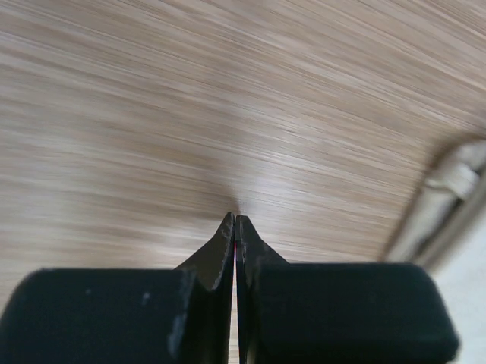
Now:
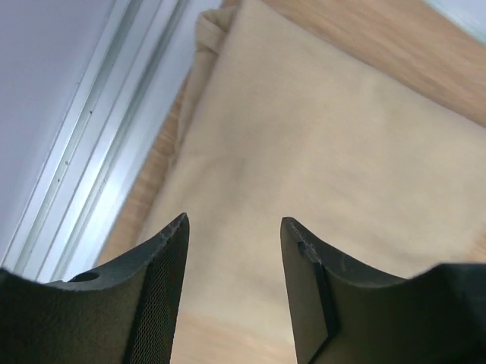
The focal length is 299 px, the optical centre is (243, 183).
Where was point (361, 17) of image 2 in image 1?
out of view
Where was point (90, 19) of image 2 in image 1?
out of view
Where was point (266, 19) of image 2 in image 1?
out of view
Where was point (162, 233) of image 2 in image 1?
on the gripper
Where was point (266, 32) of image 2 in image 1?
out of view
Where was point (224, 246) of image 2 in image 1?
out of view
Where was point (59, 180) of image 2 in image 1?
out of view
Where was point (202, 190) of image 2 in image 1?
out of view
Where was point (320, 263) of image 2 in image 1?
on the gripper
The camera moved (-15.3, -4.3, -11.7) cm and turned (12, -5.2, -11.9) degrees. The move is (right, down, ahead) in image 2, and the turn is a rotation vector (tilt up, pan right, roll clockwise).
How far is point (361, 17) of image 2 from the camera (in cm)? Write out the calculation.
Same point in image 1: out of view, so can't triangulate
Depth by eye: about 21.1 cm
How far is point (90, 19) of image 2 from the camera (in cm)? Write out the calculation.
Same point in image 1: out of view, so can't triangulate
Depth by eye: about 19.4 cm
